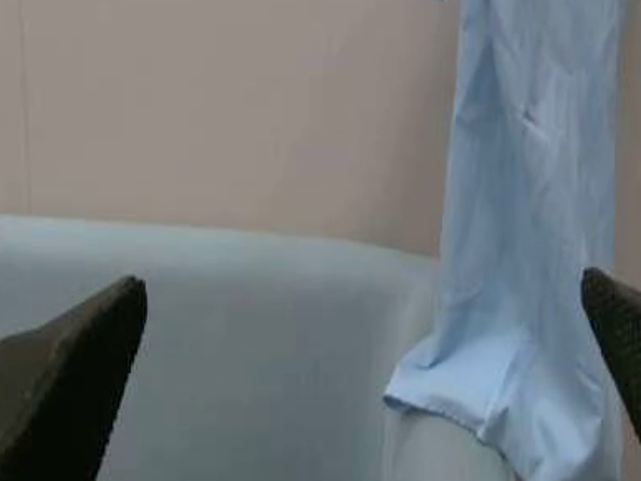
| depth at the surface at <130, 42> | 79.9 cm. |
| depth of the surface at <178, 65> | 80.8 cm. |
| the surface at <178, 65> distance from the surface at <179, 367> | 32.8 cm. |
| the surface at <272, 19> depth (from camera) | 80.5 cm. |
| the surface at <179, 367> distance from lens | 74.8 cm. |
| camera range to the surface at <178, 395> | 75.2 cm. |
